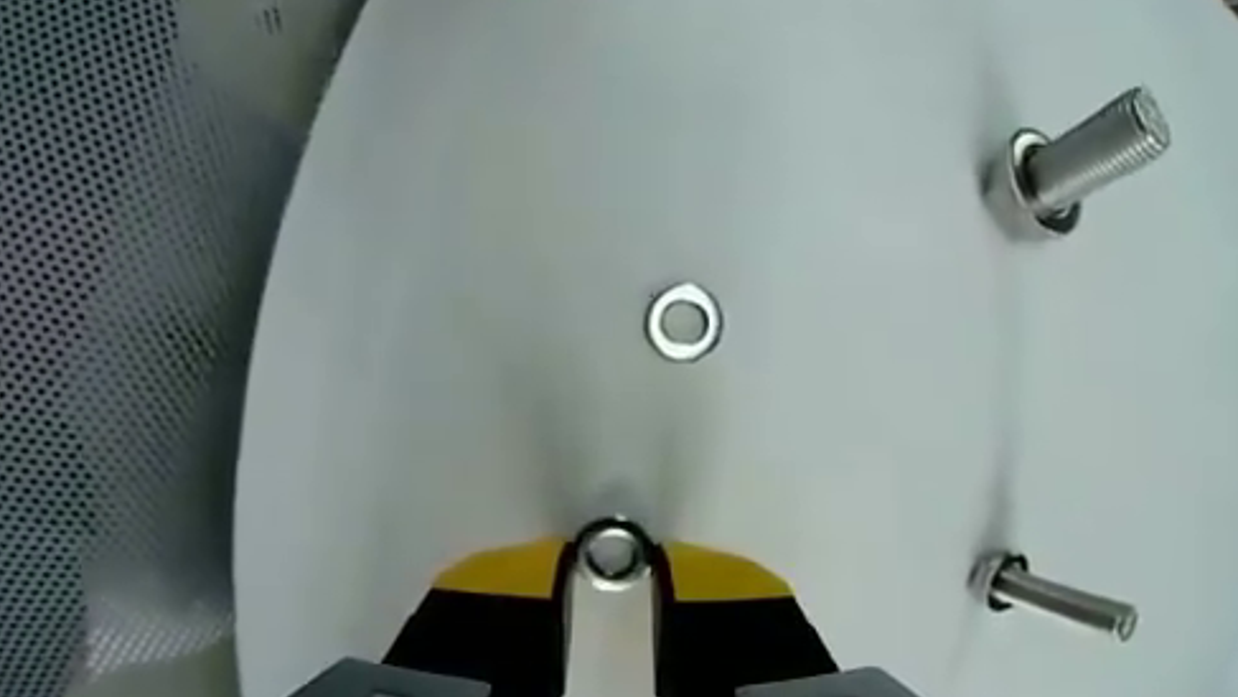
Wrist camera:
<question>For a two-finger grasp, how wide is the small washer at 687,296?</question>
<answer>1.9cm</answer>
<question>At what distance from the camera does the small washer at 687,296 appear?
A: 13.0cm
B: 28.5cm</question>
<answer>A</answer>
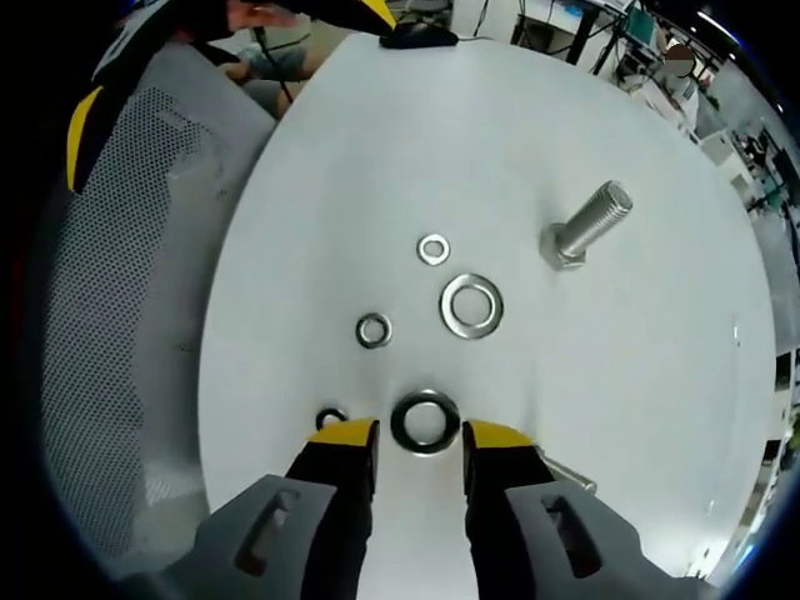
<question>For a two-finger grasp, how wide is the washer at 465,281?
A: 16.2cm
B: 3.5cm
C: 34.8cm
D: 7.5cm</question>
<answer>B</answer>
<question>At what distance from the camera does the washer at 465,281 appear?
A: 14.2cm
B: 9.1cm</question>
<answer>A</answer>
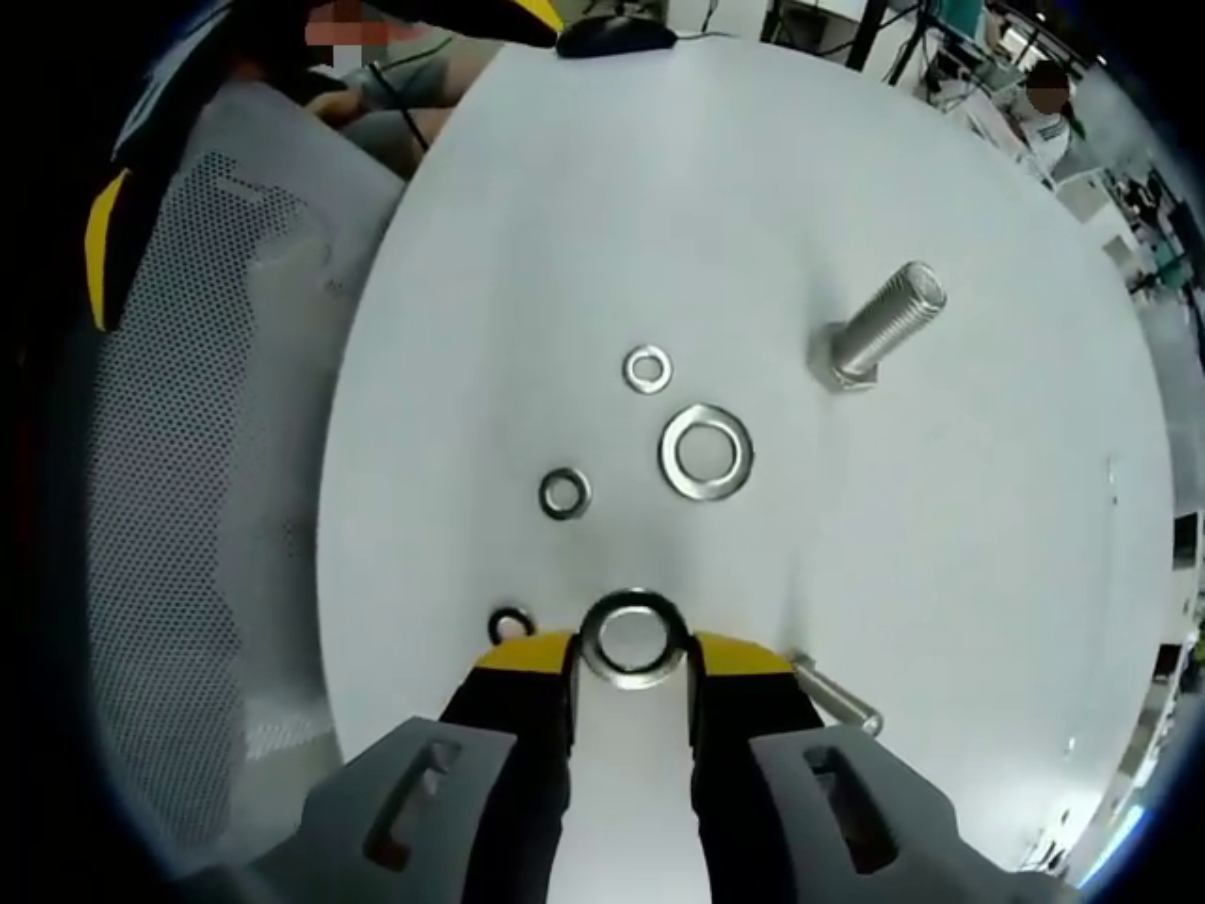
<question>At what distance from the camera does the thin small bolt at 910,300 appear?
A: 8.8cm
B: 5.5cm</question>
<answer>A</answer>
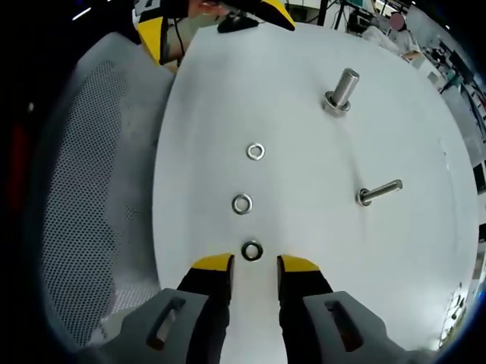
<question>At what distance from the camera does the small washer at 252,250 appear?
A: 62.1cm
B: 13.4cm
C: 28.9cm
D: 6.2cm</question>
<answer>B</answer>
